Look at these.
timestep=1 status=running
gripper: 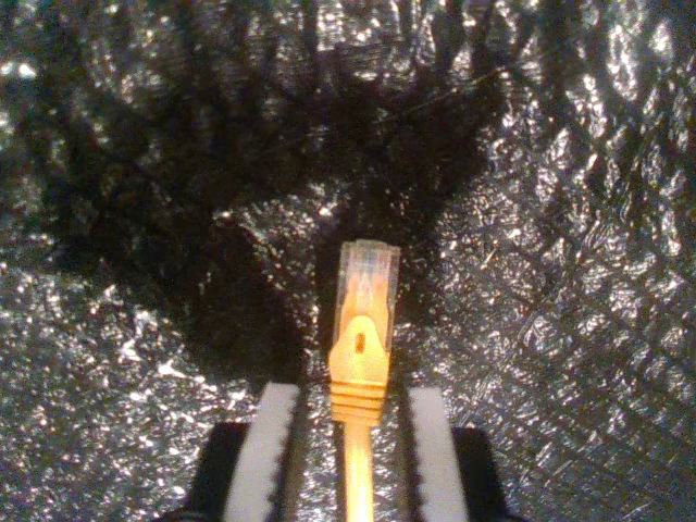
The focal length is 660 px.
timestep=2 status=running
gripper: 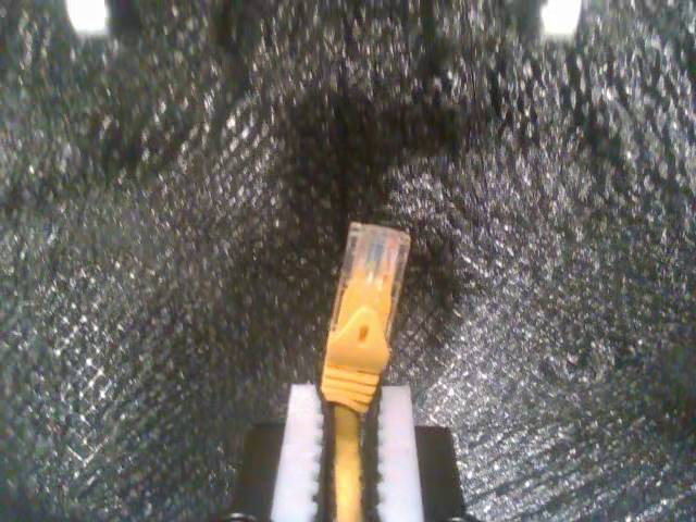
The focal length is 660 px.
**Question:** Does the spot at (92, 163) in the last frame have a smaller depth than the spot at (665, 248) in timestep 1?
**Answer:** no

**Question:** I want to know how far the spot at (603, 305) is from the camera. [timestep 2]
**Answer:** about 36.9 centimeters

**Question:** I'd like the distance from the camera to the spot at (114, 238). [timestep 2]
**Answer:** about 38.5 centimeters

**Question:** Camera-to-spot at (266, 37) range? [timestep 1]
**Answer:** about 11.2 centimeters

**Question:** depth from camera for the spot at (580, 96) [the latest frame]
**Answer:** about 36.7 centimeters

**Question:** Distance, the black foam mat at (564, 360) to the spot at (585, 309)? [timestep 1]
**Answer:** about 1.5 centimeters

